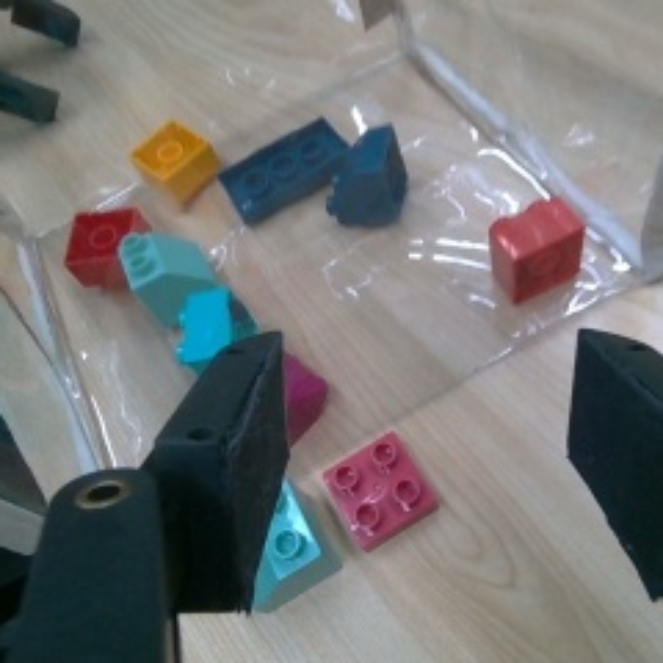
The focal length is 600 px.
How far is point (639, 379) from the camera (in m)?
0.082
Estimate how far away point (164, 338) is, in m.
0.275
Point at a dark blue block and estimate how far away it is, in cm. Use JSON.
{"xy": [374, 180], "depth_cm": 25.8}
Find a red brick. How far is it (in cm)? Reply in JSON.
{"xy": [540, 247], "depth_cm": 22.5}
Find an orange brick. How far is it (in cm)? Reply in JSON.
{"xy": [172, 156], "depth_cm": 30.6}
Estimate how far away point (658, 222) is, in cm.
21.2
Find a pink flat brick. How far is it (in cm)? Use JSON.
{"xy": [385, 490], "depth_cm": 21.4}
